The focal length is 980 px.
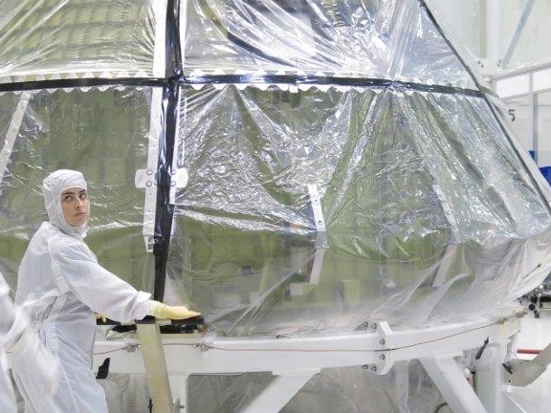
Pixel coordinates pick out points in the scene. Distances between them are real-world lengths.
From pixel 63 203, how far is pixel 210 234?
96cm

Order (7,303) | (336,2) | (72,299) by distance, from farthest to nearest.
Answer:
(336,2)
(72,299)
(7,303)

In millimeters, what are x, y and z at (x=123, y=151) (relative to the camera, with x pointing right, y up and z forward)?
(-716, 258, 4660)

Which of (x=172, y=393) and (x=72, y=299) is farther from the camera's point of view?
(x=172, y=393)

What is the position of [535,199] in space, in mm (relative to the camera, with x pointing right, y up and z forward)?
(1463, 39, 5509)

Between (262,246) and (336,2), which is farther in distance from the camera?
(336,2)

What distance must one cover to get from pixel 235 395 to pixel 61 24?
215 cm

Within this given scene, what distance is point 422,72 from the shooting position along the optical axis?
5292 mm

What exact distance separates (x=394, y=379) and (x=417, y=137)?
55.0 inches

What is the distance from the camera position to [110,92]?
4764 mm

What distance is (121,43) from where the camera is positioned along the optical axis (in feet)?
16.3

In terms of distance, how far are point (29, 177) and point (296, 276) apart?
54.6 inches

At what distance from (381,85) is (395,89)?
83 mm

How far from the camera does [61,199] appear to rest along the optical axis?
3.60 metres

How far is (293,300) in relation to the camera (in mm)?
4507

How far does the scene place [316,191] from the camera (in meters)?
4.55

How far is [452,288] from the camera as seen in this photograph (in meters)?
4.89

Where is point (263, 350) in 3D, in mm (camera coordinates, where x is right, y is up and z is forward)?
(-53, -649, 4386)

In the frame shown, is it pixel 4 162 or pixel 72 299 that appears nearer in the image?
pixel 72 299

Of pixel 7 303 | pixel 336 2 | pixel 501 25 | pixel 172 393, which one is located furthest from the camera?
pixel 501 25

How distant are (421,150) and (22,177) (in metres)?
1.96

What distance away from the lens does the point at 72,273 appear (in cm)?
353

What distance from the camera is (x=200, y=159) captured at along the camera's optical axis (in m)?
4.57
